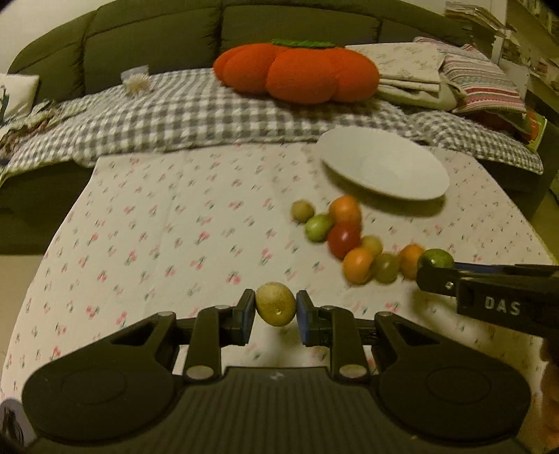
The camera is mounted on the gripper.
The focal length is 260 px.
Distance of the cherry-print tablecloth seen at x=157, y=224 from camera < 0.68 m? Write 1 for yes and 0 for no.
1
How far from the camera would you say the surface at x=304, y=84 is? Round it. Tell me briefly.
The camera is 0.39 m from the surface at x=304, y=84.
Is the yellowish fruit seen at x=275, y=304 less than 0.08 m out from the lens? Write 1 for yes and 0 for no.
0
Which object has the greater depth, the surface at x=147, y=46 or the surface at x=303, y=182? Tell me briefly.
The more distant is the surface at x=147, y=46.
